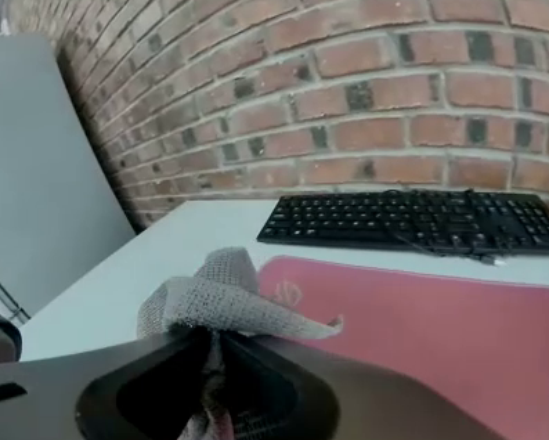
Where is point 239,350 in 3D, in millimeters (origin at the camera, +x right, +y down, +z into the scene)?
(-13, 59, 84)

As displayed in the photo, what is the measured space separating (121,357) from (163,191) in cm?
61.6

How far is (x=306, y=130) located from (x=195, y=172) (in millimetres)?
289

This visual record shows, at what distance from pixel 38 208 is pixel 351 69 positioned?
2.650 feet

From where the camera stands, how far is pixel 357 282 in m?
0.219

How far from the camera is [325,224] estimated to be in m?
0.289

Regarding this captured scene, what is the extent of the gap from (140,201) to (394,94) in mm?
788

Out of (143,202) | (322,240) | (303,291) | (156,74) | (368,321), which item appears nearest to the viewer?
(368,321)

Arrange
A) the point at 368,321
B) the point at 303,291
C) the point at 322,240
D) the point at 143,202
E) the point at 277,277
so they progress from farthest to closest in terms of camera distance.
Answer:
1. the point at 143,202
2. the point at 322,240
3. the point at 277,277
4. the point at 303,291
5. the point at 368,321

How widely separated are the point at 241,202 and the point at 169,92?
12.01 inches

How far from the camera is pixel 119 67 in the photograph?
37.5 cm

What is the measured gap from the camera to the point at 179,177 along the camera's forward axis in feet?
1.713

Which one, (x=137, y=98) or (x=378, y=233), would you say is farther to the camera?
(x=137, y=98)

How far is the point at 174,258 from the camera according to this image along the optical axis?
31.6cm

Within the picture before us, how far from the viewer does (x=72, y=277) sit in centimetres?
45.0

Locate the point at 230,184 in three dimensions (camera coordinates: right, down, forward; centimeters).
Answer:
(-10.0, -8.2, 47.2)

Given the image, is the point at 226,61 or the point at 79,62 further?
the point at 79,62

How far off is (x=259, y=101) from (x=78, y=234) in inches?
26.03

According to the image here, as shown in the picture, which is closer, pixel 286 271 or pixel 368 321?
pixel 368 321

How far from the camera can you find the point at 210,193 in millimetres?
509

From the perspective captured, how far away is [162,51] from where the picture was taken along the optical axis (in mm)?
332

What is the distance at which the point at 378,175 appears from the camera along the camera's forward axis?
34.6cm

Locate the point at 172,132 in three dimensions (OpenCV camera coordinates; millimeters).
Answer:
(-242, -221, 447)
